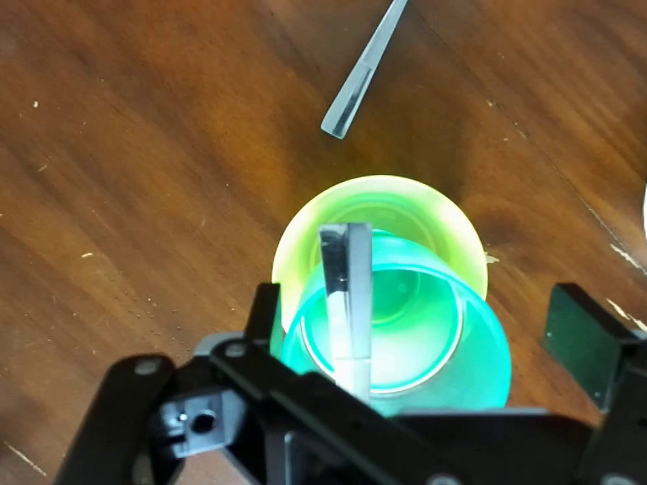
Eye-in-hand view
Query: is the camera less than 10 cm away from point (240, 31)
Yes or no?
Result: No.
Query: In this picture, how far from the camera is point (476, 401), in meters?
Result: 0.211 m.
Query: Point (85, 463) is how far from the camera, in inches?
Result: 3.2 in.
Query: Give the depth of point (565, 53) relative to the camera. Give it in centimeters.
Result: 29.8 cm.
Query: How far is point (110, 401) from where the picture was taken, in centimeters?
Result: 9.6 cm.
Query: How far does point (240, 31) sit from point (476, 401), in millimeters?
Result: 244 mm.
